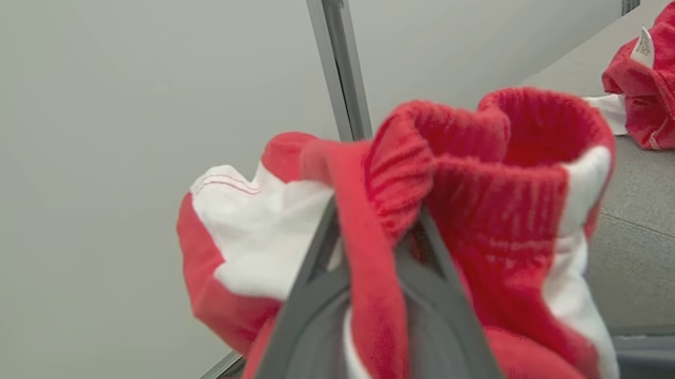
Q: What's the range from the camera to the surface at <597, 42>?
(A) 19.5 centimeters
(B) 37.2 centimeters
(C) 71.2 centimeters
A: C
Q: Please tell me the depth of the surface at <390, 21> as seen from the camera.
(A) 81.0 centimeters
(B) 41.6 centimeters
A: A
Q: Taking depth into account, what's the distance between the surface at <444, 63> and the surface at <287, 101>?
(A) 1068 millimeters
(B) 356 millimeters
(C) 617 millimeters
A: B
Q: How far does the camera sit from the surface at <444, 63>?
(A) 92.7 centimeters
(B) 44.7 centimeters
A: A
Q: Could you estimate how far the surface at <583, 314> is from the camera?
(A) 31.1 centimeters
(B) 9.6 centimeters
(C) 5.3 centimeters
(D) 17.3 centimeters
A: B
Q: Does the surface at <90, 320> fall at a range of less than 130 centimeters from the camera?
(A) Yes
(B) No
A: A
